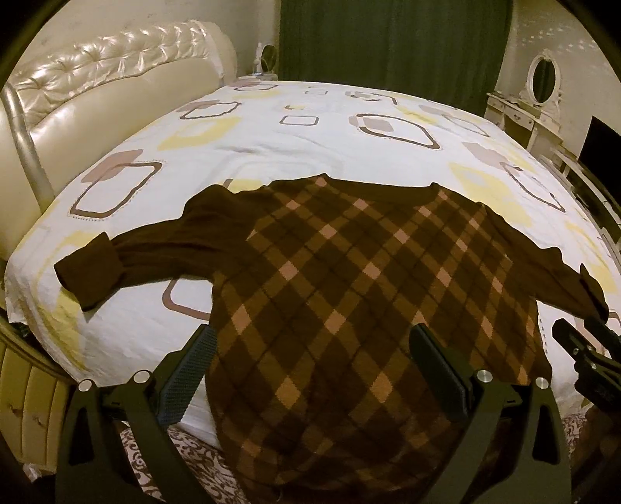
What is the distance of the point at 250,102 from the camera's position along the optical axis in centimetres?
78.9

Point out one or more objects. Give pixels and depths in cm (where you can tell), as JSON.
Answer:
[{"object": "cream tufted headboard", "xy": [97, 101]}, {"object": "orange diamond check", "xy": [335, 321], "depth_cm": 20.3}, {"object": "green curtain", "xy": [388, 39]}, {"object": "white sheet", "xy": [330, 147], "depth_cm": 46.3}]

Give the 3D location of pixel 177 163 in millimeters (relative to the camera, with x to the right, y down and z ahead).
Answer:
(-297, -212, 433)

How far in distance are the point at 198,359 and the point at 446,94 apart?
3271mm

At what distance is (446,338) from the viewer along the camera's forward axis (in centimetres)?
19.2

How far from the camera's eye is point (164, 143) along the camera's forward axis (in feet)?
1.730

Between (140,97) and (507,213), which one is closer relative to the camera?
(507,213)

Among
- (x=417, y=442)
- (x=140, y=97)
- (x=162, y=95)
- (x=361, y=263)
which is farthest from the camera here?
(x=162, y=95)

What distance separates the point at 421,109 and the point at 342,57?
1953mm

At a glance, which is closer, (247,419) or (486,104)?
(247,419)

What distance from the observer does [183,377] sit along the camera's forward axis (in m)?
0.073

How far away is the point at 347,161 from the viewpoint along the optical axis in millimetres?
422

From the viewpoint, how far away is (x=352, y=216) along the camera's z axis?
30.4 cm

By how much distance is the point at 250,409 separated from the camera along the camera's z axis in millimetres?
160

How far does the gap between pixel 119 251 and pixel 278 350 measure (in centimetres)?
24.2

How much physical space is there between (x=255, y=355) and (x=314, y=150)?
0.407 metres

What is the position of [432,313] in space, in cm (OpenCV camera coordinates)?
(11.9, 5.2, 21.2)

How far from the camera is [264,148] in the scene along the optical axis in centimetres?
45.7
